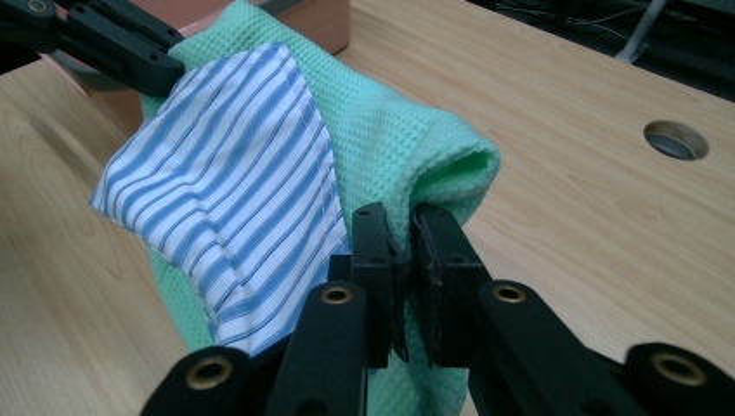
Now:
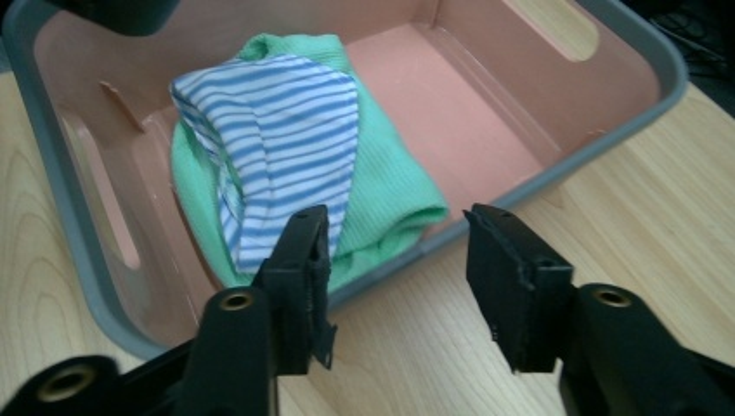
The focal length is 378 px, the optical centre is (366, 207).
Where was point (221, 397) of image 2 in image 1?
on the gripper
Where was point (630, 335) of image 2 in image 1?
on the gripper
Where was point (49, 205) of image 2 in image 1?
[35, 127]
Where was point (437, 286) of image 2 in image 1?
hidden
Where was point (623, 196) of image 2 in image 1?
[387, 43]
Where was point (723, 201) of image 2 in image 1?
[447, 31]
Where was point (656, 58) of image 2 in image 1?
out of view
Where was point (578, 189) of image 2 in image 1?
[359, 46]
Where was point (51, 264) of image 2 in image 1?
[44, 149]
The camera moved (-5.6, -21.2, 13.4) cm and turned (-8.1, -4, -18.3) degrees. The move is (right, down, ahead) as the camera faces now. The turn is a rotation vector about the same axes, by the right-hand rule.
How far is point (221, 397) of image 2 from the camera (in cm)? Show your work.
Same point in image 1: it moves with the camera, so can't triangulate
Depth by eye ~ 4.8 cm
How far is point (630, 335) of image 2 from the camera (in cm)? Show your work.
Same point in image 1: it moves with the camera, so can't triangulate
Depth by eye ~ 5.8 cm
